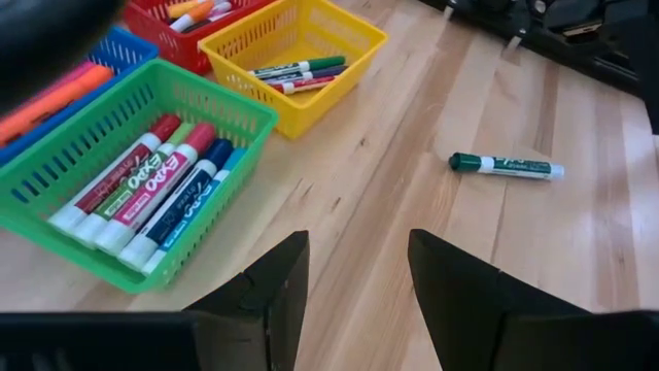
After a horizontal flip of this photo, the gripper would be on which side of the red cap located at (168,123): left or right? left
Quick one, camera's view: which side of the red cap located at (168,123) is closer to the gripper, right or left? right
